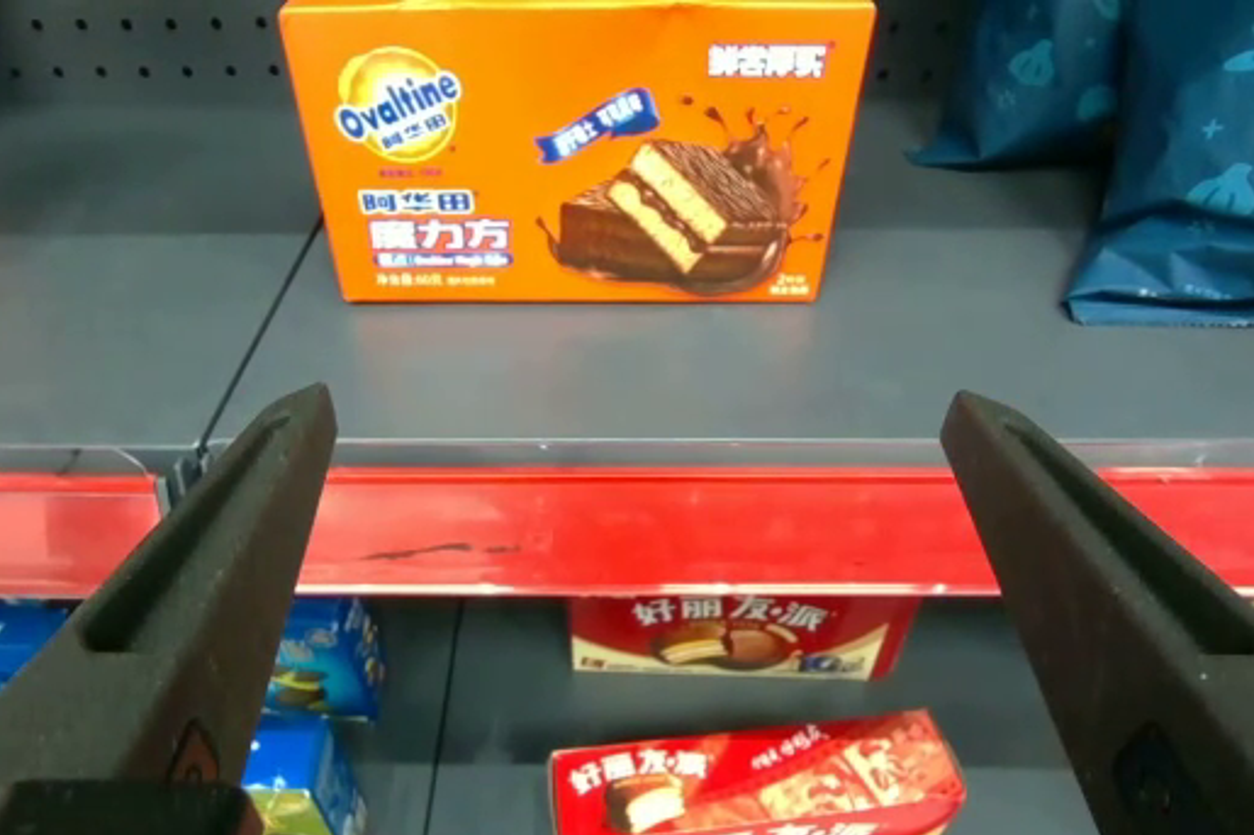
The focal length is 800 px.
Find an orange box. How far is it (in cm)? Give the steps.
Location: (580, 144)
Edges: (310, 150), (846, 150)
Apparent span = 846 - 310 = 536 px
Physical span: about 18.4 cm
Distance = focal length * physical span / apparent span = 800 * 18.4 / 536 = 27.5 cm
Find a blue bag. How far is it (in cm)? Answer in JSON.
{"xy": [1225, 122], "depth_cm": 27.1}
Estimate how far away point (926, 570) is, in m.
0.254
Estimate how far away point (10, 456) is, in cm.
24.2
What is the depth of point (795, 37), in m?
0.254
